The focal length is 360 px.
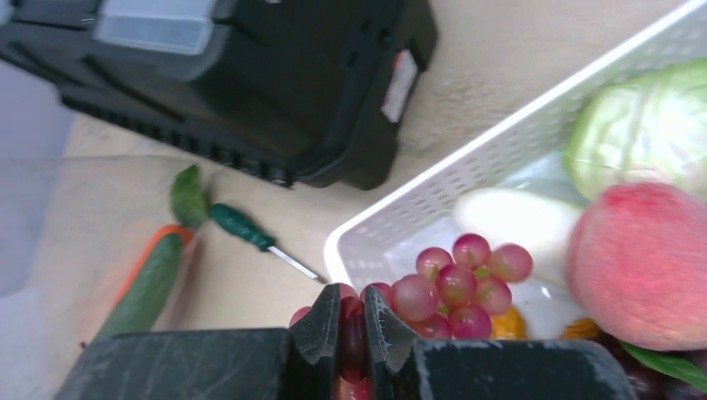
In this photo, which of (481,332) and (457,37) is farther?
(457,37)

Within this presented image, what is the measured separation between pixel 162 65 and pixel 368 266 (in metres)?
0.189

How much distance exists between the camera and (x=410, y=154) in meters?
0.336

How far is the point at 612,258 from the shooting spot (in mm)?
151

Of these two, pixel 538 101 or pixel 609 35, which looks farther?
pixel 609 35

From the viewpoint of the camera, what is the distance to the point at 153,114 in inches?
11.60

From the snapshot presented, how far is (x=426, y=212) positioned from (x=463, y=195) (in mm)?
31

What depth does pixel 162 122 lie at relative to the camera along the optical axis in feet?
1.011

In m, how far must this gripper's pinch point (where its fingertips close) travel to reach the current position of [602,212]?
0.119

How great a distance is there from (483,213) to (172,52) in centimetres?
20.9

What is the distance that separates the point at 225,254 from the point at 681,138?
1.305 feet

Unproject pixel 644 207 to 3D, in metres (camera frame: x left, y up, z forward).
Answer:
(-0.121, -0.001, 0.152)

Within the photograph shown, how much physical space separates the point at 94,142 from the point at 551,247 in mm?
667

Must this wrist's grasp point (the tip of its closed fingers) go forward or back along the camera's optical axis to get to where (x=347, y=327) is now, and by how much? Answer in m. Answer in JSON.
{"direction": "back", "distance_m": 0.033}

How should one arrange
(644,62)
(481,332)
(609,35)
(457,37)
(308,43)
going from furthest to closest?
(457,37) → (609,35) → (644,62) → (308,43) → (481,332)

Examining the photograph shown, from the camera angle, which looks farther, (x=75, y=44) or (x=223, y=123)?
(x=75, y=44)

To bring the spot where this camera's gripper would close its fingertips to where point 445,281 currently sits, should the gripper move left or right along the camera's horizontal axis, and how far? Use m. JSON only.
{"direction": "right", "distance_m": 0.042}

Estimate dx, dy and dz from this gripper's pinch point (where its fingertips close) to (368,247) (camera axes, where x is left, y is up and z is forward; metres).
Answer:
(-0.009, 0.001, 0.144)

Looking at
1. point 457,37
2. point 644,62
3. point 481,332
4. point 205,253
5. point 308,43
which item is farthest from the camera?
point 205,253

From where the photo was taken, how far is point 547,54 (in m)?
0.301

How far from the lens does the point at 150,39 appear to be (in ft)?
0.609

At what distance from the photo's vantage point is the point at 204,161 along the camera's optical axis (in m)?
0.458

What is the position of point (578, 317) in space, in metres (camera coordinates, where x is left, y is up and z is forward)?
(-0.150, -0.078, 0.247)

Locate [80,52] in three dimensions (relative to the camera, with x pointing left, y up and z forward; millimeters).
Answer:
(172, 93, 219)

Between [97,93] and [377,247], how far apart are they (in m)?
0.284

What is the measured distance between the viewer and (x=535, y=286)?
0.263 meters

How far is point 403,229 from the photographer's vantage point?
0.295 m
